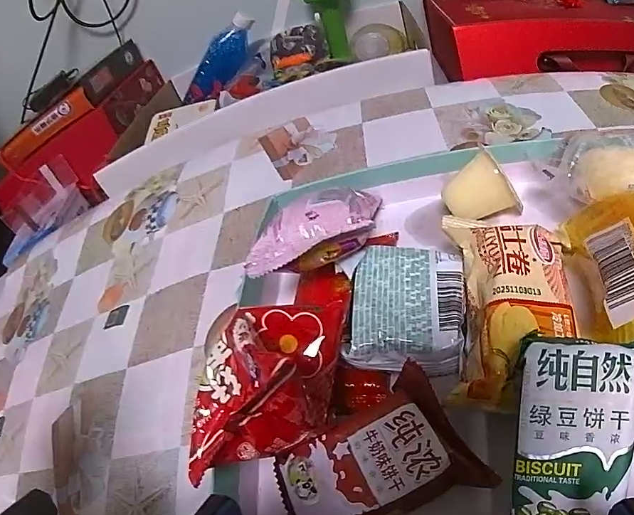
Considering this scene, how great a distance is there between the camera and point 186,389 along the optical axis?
24.6cm

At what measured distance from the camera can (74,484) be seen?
23.3 centimetres

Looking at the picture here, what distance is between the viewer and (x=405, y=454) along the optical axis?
0.146m

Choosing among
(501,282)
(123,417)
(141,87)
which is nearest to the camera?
(501,282)

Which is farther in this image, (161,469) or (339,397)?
(161,469)

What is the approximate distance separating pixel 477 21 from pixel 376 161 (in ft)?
0.829

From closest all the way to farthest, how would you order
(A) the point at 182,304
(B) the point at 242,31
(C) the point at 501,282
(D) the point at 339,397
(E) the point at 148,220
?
(C) the point at 501,282, (D) the point at 339,397, (A) the point at 182,304, (E) the point at 148,220, (B) the point at 242,31

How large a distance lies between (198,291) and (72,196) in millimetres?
449

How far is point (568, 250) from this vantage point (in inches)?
6.95

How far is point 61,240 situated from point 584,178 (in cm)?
51.0

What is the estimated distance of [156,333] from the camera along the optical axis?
0.294m

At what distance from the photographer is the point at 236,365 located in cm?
15.5

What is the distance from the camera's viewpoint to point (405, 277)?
0.643ft

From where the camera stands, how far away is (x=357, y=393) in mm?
188

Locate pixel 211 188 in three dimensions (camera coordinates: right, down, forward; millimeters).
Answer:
(-96, -65, 390)

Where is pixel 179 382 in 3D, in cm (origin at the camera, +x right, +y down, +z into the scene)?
(-8.6, 7.1, 25.2)

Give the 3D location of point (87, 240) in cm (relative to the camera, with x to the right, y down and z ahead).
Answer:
(-25.0, -3.3, 43.1)

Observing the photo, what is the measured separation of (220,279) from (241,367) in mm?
160

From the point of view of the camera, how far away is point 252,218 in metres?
0.343

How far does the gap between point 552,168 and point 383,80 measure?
0.736 feet

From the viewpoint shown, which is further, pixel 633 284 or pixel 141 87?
pixel 141 87

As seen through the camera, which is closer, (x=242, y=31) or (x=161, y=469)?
(x=161, y=469)
